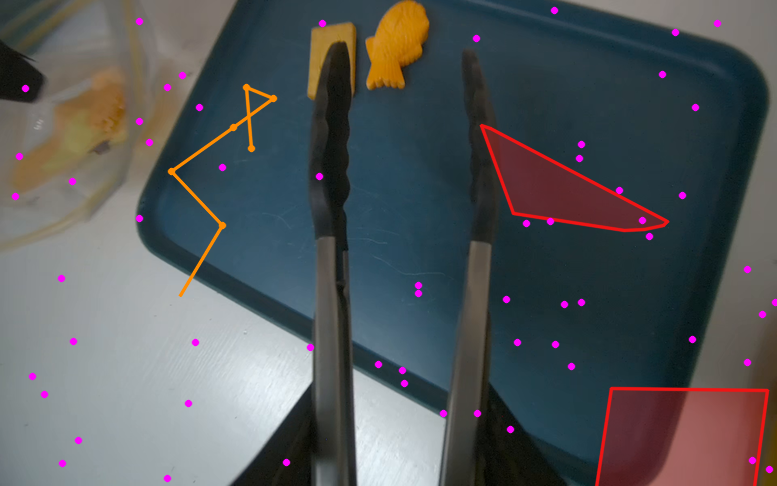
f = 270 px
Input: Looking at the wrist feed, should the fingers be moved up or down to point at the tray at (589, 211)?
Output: Up
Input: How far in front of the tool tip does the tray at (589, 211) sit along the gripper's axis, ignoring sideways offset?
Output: 4.0 inches
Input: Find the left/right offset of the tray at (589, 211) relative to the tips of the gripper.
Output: Right 4.9 inches
